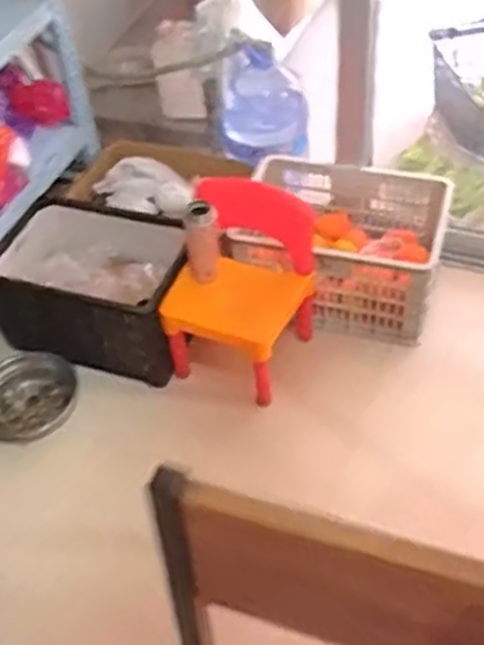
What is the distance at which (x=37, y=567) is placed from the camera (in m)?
1.54

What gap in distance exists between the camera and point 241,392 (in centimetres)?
174.1

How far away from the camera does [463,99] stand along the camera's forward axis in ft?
6.89

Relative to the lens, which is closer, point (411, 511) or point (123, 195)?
point (411, 511)

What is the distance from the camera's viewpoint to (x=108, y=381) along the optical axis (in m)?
1.78

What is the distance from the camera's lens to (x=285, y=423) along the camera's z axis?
1.71 meters

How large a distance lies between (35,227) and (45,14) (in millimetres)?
481

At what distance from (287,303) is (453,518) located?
52.7 cm

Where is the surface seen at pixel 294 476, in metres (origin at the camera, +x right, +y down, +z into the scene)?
(0.105, 0.311, 1.609)

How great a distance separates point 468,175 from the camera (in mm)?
1970

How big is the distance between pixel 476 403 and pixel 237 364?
51.6 cm

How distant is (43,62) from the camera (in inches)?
77.09

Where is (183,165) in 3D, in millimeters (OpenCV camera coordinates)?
(-161, -430, 2140)

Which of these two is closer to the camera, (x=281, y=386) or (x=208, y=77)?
(x=281, y=386)

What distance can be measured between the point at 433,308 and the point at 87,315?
2.578ft

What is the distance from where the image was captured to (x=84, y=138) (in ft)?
6.48

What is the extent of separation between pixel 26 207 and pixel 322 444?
2.865ft

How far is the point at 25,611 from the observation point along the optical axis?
1514mm

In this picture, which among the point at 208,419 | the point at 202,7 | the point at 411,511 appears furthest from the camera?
the point at 202,7

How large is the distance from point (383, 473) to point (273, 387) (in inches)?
12.82

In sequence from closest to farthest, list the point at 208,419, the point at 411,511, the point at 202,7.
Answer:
1. the point at 411,511
2. the point at 208,419
3. the point at 202,7

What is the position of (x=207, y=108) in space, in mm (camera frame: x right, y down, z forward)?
(-91, -563, 2051)

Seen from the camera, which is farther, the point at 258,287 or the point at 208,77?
the point at 208,77
